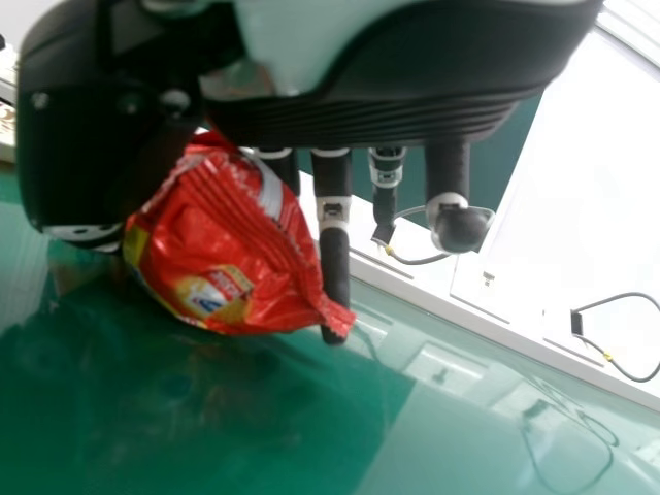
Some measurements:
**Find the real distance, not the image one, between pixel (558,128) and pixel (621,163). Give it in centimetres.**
Approximately 11.1 centimetres.

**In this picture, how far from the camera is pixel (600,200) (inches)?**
Approximately 19.8 inches.

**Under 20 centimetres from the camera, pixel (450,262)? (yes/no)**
No.

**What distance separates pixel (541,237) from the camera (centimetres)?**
Approximately 52.9 centimetres.

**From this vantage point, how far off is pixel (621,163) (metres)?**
Approximately 0.488 metres.

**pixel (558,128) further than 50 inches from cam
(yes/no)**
No.

